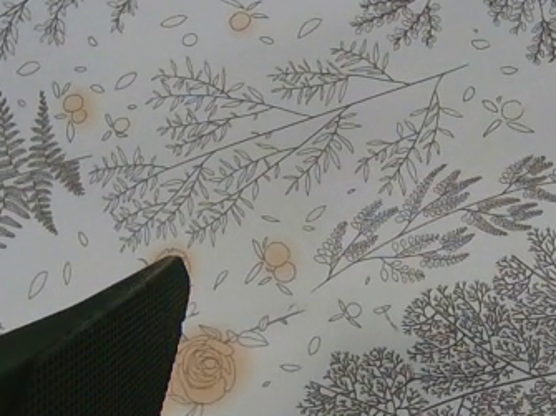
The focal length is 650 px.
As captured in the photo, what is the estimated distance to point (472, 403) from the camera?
0.756 feet

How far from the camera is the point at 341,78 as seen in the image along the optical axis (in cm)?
25.7

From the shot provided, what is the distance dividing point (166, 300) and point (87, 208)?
5.88 inches

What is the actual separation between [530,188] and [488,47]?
57 millimetres

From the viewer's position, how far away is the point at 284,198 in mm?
257

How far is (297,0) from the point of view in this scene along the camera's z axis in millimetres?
265

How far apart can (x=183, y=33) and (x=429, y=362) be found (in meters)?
0.17

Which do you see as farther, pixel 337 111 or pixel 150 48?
pixel 150 48

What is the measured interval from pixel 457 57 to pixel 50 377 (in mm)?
199

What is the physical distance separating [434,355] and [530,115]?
0.10m

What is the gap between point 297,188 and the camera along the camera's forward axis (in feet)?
0.84

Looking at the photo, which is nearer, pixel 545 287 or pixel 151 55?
pixel 545 287

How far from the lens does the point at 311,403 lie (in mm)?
246

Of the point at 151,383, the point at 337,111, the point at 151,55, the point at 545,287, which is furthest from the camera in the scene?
the point at 151,55

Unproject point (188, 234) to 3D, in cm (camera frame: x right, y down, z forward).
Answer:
(-3.5, 1.0, 26.6)

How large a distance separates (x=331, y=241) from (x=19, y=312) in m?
0.13

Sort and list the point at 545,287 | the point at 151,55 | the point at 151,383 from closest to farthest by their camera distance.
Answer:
the point at 151,383, the point at 545,287, the point at 151,55

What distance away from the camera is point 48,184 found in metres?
0.28

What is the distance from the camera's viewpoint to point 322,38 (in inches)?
10.26

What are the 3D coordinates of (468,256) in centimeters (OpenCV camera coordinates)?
(7.1, 1.8, 23.6)

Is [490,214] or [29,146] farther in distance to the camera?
[29,146]

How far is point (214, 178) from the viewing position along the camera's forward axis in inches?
10.47

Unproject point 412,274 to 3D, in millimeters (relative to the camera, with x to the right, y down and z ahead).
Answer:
(50, 25, 241)
